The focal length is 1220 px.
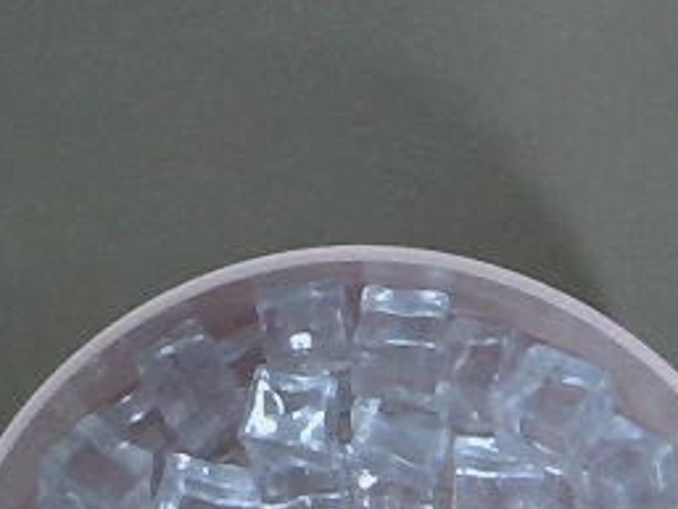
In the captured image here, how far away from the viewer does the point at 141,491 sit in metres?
0.316

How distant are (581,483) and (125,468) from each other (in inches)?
4.54

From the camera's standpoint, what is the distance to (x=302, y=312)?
0.300 meters

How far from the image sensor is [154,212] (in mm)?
373

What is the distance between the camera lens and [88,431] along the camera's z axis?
12.26 inches

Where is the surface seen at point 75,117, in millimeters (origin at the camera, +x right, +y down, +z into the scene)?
(-82, -42, 371)

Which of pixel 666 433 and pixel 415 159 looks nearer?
pixel 666 433

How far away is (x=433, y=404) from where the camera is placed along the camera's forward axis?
31.5cm

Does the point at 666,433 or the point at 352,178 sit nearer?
the point at 666,433

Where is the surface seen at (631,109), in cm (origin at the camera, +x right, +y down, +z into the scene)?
(8.8, -4.4, 37.5)

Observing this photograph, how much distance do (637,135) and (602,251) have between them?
0.037m

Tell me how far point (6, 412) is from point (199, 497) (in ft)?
0.282

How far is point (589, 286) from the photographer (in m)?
0.378

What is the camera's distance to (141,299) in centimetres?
37.4

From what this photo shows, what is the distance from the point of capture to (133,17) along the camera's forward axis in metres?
0.370

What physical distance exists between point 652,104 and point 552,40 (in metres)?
0.035

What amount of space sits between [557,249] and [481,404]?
0.077 metres

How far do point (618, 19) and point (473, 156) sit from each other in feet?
0.198

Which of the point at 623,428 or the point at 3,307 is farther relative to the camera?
the point at 3,307

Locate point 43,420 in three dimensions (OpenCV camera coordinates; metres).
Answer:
(-0.070, 0.039, 0.286)

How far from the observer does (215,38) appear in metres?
0.371
